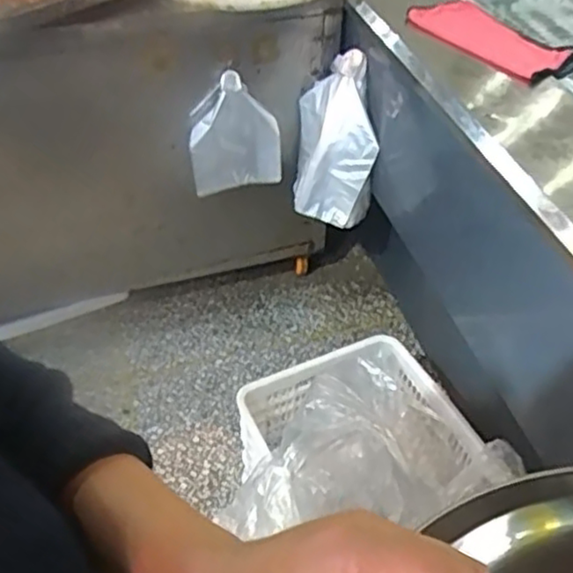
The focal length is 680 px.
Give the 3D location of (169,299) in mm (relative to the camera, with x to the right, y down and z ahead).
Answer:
(-333, 38, 1915)

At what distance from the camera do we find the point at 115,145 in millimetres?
1494

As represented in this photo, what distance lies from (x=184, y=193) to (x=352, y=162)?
387 mm

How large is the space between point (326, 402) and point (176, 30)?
2.553 feet

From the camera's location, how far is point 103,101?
4.705 feet

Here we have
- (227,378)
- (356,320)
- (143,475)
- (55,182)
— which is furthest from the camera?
(356,320)

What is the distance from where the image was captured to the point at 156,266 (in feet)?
5.487

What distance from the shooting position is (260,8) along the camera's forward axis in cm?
131.1

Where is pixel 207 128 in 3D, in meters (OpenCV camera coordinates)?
(-0.170, -0.337, 1.447)

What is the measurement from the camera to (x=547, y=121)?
1041mm

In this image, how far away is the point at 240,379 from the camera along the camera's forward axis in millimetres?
1714

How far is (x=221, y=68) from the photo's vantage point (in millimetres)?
1380

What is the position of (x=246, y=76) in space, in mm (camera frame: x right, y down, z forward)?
(-82, -435, 1402)

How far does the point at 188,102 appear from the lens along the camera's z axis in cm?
141.4

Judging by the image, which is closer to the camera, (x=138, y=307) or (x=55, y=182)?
(x=55, y=182)

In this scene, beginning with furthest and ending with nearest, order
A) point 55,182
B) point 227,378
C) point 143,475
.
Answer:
point 227,378 → point 55,182 → point 143,475

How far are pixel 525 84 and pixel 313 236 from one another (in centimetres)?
83.2

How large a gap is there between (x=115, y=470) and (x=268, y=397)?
100.5 centimetres

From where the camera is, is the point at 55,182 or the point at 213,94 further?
the point at 55,182

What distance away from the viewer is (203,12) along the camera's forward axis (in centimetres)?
132.2

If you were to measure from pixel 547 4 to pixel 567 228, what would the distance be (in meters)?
1.500

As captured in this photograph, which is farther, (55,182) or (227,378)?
(227,378)

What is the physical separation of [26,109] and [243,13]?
528 mm
